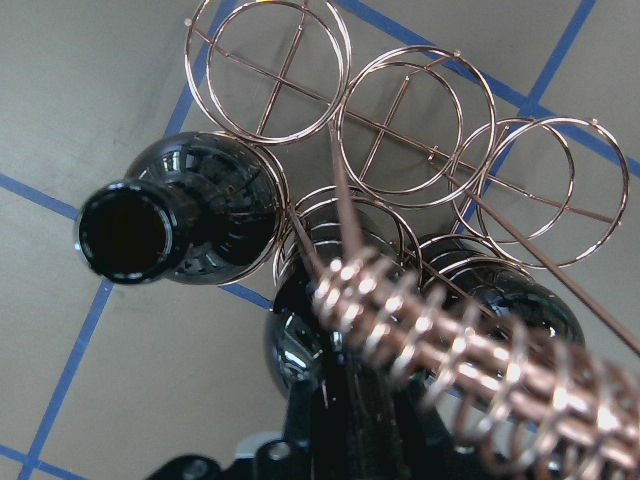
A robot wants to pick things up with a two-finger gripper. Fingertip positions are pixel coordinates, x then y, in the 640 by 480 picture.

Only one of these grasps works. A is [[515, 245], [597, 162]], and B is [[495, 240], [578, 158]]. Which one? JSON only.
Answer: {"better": "B", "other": "slips"}

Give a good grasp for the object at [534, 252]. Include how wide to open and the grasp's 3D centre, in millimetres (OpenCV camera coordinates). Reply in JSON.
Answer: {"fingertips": [[537, 208], [556, 235]], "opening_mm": 29, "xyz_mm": [180, -12, 377]}

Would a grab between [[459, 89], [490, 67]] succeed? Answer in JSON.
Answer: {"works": true}

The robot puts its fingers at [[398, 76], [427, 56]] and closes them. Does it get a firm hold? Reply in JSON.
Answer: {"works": false, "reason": "blocked"}

